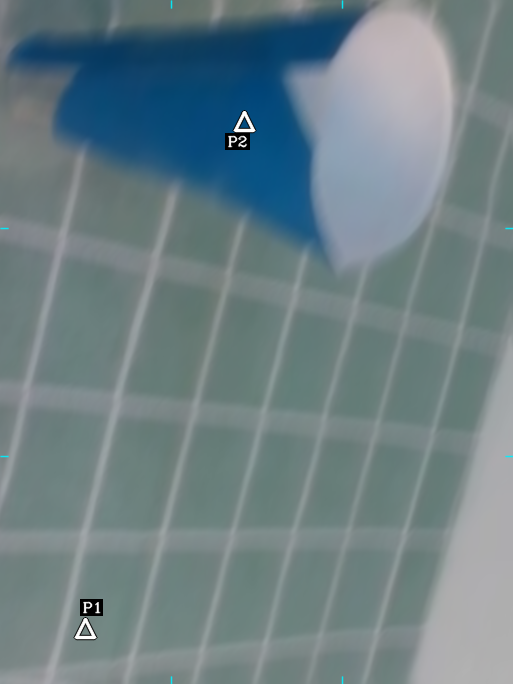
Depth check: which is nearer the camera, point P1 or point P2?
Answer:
Point P2 sits closer.
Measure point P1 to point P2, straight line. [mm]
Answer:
Around 233 millimetres, point to point.
